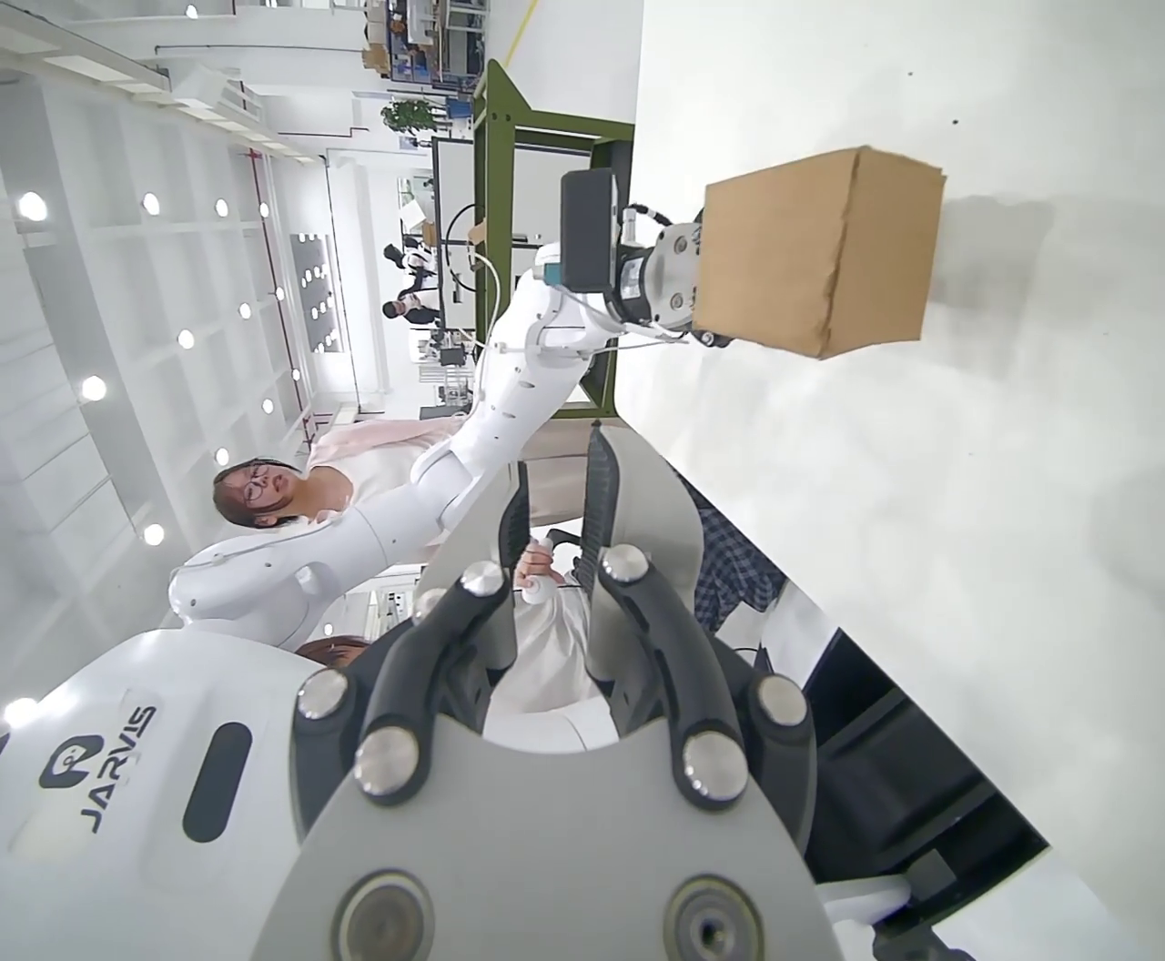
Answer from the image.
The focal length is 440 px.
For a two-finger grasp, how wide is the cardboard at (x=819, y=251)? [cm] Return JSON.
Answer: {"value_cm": 11.2}
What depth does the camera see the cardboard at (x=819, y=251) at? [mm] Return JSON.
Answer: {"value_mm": 181}
